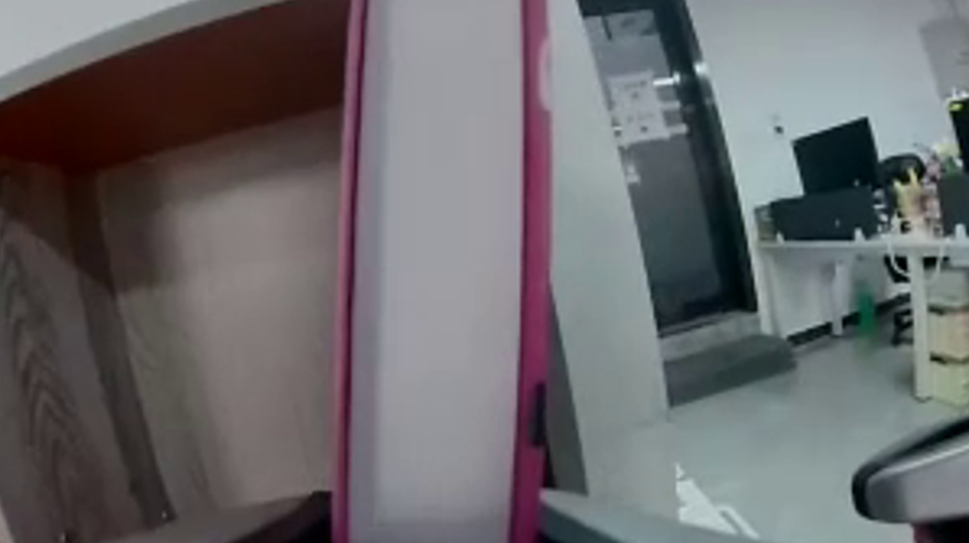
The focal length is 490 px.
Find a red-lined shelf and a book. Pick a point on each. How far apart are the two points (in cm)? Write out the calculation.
Red-lined shelf: pixel (27, 248), depth ≈ 22.5 cm
Book: pixel (447, 411), depth ≈ 7.9 cm
Offset in the image plane ≈ 21.6 cm
Depth offset = 22.5 - 7.9 = 14.6 cm
Distance = √(offset in the image plane² + depth offset²) = √(21.6² + 14.6²) = 26.1 cm
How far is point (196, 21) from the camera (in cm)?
16.9
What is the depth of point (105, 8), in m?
0.298
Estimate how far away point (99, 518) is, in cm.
22.8
